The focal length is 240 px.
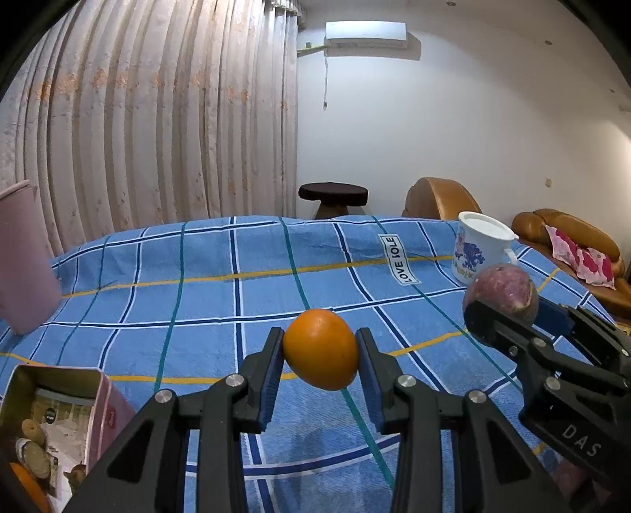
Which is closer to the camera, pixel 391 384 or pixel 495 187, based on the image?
pixel 391 384

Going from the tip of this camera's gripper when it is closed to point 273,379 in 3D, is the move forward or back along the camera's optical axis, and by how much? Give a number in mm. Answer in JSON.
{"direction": "back", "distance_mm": 43}

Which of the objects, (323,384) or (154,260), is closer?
(323,384)

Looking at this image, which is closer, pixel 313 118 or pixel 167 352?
pixel 167 352

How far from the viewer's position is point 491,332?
97 millimetres

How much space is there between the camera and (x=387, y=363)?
89 millimetres

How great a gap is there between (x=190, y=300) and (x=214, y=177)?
1303 mm

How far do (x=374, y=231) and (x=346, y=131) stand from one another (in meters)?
2.280

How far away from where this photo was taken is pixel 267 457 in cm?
12.1

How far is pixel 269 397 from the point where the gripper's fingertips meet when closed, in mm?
55

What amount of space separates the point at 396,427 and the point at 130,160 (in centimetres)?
130.8

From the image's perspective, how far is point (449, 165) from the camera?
2.027 meters

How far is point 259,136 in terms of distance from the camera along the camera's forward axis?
5.721ft

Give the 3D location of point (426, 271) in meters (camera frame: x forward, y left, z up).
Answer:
(0.355, -0.171, 0.001)

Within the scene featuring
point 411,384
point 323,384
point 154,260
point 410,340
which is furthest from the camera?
point 154,260

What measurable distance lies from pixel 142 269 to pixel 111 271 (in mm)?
64

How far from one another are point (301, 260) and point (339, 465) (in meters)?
0.256

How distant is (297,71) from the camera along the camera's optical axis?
1.908 m

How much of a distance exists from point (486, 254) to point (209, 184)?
1475 mm

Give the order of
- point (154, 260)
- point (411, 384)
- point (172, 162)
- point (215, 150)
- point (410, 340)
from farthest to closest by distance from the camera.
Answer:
1. point (215, 150)
2. point (172, 162)
3. point (154, 260)
4. point (410, 340)
5. point (411, 384)

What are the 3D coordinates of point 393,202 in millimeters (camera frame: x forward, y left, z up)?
(2370, -791, 728)

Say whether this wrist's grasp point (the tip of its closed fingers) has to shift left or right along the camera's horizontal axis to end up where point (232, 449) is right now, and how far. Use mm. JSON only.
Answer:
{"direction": "left", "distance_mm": 22}

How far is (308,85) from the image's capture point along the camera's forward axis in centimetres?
198.1

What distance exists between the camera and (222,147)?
1336mm

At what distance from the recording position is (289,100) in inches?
75.82

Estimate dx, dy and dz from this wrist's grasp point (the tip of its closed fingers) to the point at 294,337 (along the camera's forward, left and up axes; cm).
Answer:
(-2.5, 1.0, 0.6)

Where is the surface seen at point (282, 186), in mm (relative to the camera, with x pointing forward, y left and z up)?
(2201, 340, 813)
